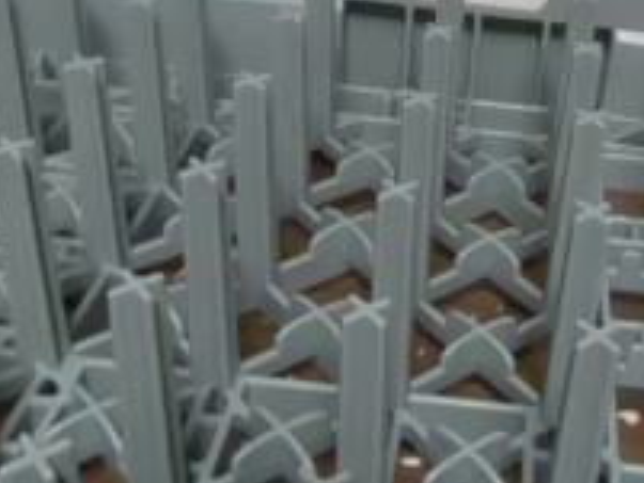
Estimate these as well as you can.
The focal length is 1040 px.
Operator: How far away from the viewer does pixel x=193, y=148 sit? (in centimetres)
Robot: about 45.5 centimetres
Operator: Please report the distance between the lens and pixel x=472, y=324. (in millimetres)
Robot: about 340 millimetres
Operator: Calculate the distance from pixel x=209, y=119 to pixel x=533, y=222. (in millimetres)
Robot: about 147 millimetres
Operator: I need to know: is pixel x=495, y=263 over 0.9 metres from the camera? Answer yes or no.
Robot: no
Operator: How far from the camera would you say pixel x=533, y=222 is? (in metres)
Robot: about 0.414 metres
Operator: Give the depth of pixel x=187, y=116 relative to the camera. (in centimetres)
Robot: about 46.0 centimetres
